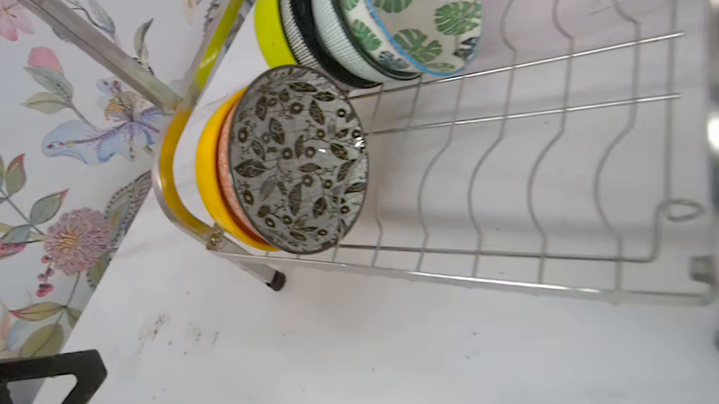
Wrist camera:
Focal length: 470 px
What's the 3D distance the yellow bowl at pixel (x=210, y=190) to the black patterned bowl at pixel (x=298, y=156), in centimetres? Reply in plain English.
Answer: The Euclidean distance from the yellow bowl at pixel (x=210, y=190) to the black patterned bowl at pixel (x=298, y=156) measures 8.7 centimeters.
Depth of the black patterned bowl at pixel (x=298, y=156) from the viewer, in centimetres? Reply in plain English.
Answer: The range from the camera to the black patterned bowl at pixel (x=298, y=156) is 36.3 centimeters.
